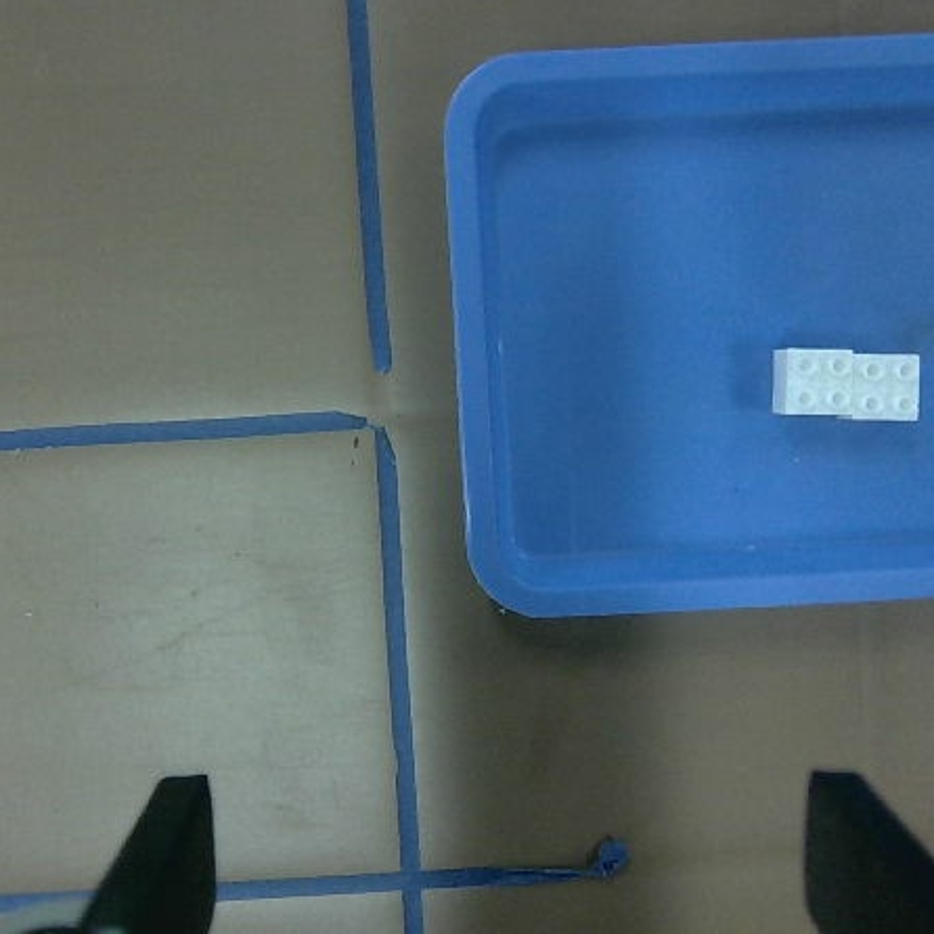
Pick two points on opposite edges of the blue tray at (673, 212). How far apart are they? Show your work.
Real size ≈ 26.4 cm
Edges: (772, 43), (799, 602)
Size in pixels = √((799 − 772)² + (602 − 43)²) = 560 px
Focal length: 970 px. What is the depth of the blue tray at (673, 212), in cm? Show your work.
Depth = focal length × real size / size in pixels = 970 × 26.4 / 560 = 45.7 cm
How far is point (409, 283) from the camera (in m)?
0.491
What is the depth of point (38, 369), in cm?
49.3
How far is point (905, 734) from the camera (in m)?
0.500
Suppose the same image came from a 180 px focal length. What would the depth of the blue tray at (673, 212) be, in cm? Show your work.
Depth = focal length × real size / size in pixels = 180 × 26.4 / 560 = 8.5 cm
